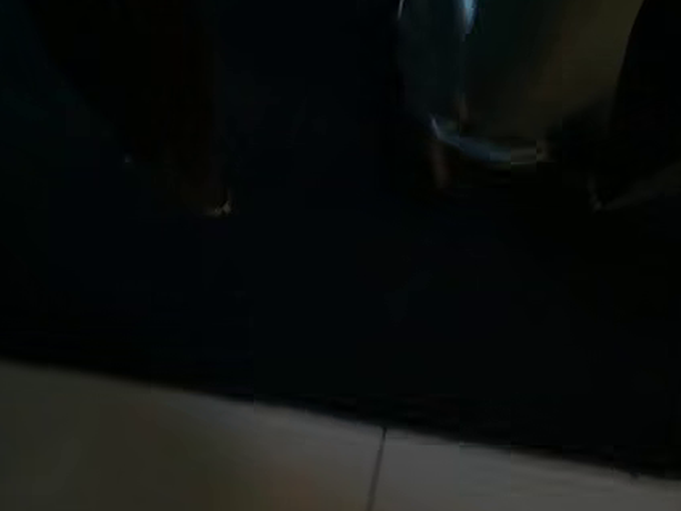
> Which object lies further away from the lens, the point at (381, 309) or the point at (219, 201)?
The point at (381, 309).
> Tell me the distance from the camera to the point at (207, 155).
Roughly 10.3 cm.
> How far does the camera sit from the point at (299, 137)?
Roughly 45.5 cm.
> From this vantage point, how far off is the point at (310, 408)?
Roughly 47.5 cm.
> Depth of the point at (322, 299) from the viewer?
Roughly 46.7 cm.
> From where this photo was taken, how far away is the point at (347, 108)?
Roughly 45.4 cm.
